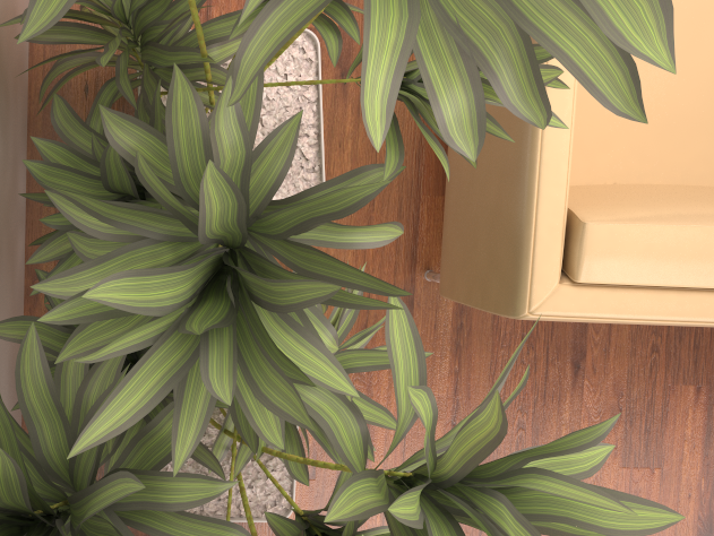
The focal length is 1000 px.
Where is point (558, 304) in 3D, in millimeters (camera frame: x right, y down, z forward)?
(390, 73, 1972)

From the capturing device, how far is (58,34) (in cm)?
209

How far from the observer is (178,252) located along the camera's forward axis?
152 centimetres

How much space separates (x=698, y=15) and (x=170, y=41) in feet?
3.96

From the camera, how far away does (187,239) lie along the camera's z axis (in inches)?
59.3

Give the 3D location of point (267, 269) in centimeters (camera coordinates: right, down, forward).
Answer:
(-13, 0, 145)

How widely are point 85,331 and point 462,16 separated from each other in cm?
65

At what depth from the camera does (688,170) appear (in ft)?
7.94

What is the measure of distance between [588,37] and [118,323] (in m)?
0.73

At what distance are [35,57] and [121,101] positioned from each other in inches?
9.5

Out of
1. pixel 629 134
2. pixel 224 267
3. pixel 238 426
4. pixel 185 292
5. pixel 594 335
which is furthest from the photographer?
pixel 594 335

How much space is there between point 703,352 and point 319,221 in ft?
5.92

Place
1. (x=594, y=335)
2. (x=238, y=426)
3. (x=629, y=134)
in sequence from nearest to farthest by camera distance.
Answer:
(x=238, y=426) → (x=629, y=134) → (x=594, y=335)

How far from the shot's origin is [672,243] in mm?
1968

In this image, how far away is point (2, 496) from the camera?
1.26 metres

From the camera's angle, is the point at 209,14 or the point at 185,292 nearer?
the point at 185,292

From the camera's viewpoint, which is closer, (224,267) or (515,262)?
(224,267)

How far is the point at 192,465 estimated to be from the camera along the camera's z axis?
2389 millimetres

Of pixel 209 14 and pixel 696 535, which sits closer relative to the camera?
pixel 209 14

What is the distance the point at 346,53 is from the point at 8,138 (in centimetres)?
91

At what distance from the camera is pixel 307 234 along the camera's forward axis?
1.66 meters

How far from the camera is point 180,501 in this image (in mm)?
1481

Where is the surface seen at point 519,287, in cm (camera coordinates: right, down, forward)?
(32, 4, 198)
